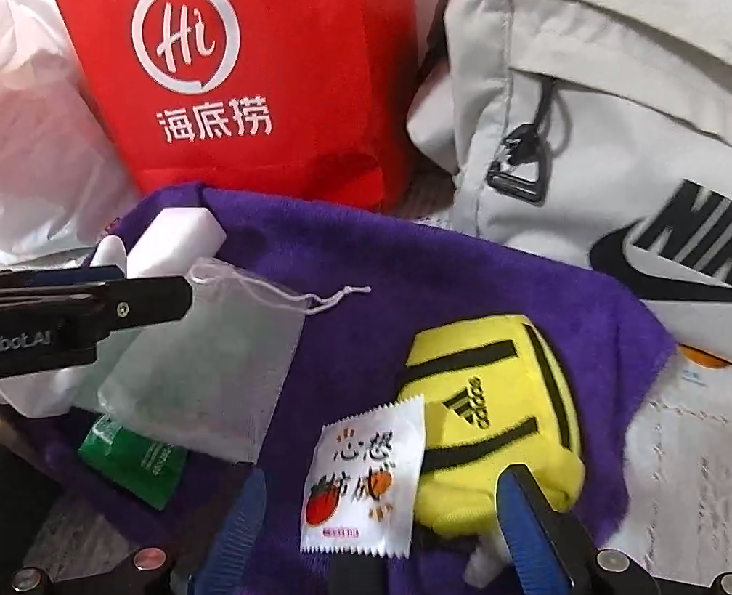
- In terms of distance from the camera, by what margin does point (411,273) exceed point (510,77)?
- About 2.3 inches.
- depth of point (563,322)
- About 8.1 inches.
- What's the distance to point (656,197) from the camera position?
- About 6.8 inches.
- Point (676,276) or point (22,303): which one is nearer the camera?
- Point (22,303).
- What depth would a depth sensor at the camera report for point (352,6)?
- About 8.0 inches.
